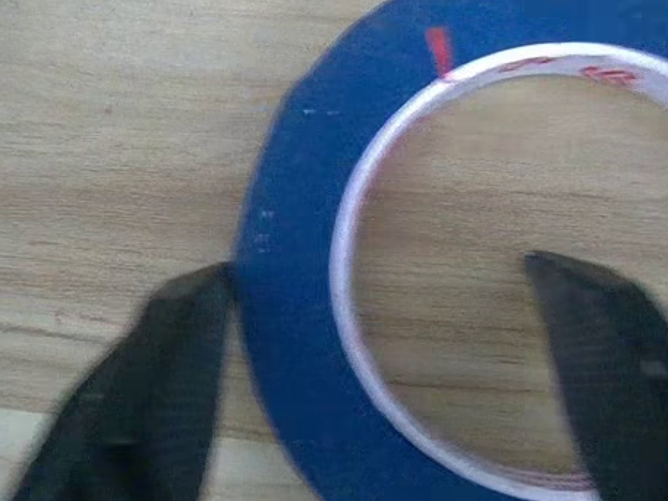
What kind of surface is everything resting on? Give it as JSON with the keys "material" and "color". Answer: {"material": "wood or wood-look", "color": "light brown"}
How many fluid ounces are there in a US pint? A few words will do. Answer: 16 US fluid ounces
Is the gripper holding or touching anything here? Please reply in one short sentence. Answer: The left finger appears to be touching the outer edge of the blue ring, with the other finger over its opening.
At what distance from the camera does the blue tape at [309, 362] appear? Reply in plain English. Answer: The depth of the blue tape at [309, 362] is 0.105 m.
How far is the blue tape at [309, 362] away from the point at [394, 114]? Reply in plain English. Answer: Taking depth into account, the blue tape at [309, 362] and the point at [394, 114] are 0.048 m apart.
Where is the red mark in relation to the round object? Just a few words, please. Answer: On its blue side face
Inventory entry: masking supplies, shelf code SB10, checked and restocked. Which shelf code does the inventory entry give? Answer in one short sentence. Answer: The shelf code given is SB10.
